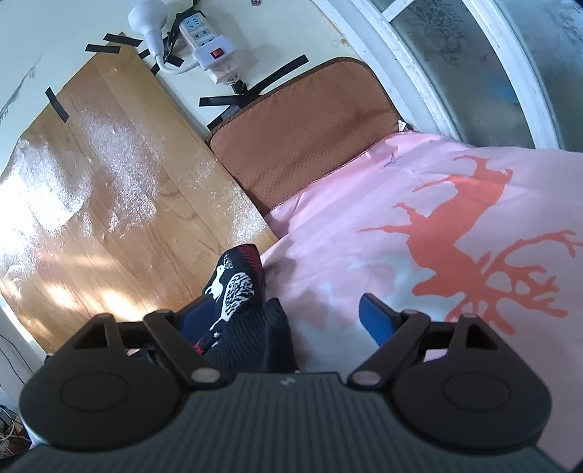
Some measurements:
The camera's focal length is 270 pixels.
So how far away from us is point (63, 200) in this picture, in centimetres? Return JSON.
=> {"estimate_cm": 43.0}
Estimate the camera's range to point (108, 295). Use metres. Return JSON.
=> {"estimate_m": 0.497}
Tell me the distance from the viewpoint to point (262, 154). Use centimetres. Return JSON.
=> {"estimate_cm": 46.3}
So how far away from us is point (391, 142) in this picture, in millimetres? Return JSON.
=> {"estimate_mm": 474}
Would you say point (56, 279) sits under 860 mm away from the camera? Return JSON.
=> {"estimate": true}
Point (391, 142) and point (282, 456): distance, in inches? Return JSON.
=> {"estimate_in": 21.1}
